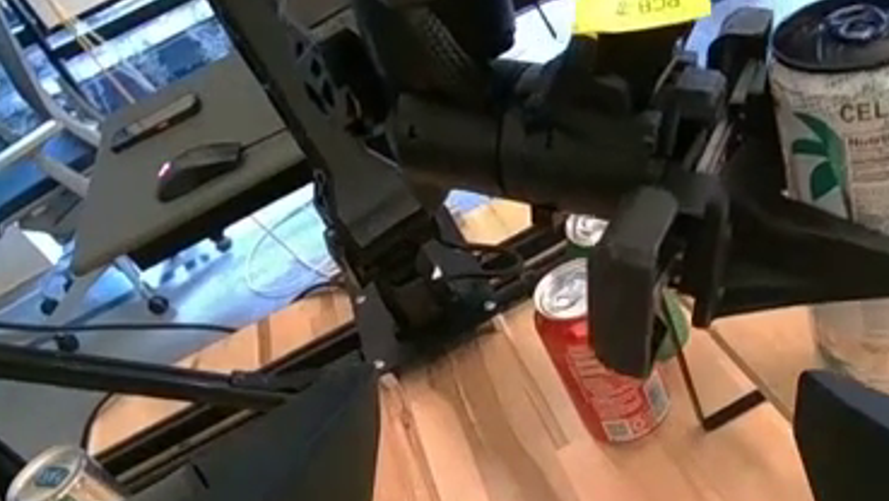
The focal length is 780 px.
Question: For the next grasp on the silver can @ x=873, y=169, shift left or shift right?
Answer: right

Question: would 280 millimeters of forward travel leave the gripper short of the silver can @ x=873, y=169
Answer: No.

